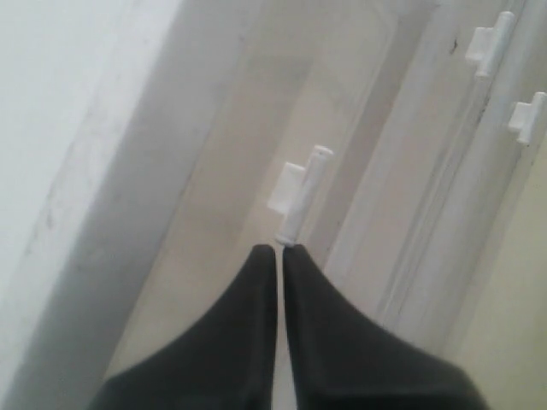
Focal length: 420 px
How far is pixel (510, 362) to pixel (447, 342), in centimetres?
About 3.3cm
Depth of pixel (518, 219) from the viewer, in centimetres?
About 25.2cm
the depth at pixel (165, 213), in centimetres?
About 8.3cm
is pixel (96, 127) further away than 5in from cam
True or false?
False
